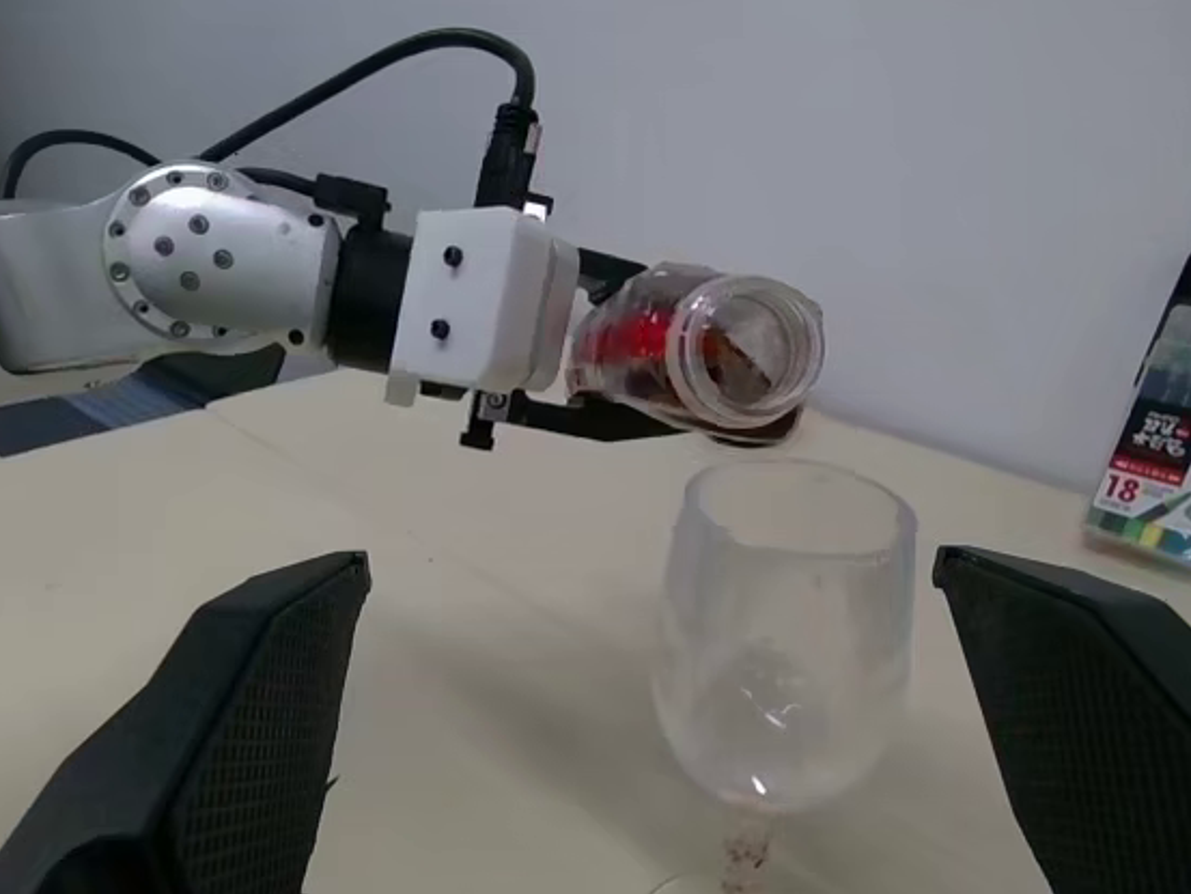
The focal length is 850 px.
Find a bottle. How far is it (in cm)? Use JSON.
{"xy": [711, 352], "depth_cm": 21.1}
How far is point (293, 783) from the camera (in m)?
0.076
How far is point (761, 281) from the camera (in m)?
0.207
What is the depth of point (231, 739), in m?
0.065
